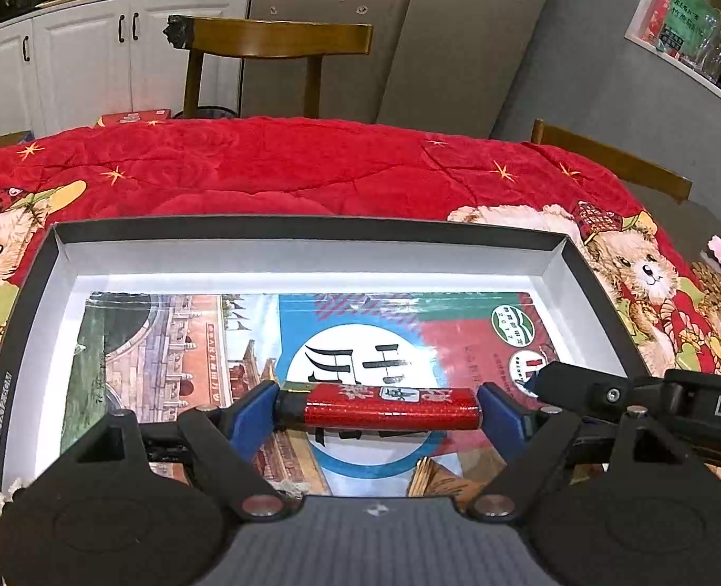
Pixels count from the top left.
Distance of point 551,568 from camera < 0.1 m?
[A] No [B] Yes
B
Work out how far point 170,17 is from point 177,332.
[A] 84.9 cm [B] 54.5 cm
A
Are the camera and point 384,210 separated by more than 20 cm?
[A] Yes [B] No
A
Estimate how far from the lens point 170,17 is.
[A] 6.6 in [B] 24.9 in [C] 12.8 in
B
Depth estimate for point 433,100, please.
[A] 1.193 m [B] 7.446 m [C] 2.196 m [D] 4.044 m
A
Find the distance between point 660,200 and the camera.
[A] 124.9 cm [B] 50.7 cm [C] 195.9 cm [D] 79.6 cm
B
